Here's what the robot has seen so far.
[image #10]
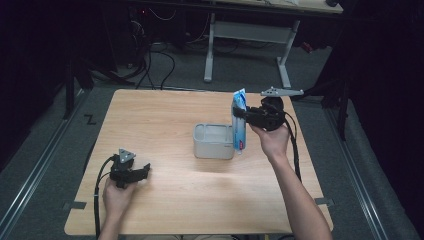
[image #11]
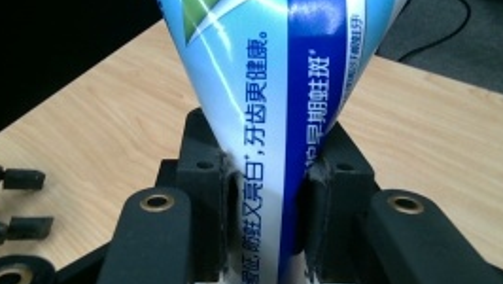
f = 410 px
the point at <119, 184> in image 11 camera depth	425 millimetres
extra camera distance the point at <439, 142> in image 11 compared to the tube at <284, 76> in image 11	317 millimetres
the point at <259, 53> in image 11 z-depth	74 millimetres
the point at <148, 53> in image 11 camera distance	578 millimetres
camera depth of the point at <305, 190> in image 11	84 millimetres
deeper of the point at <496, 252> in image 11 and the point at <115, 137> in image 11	the point at <115, 137> in image 11
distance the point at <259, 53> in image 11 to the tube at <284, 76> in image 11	6 millimetres
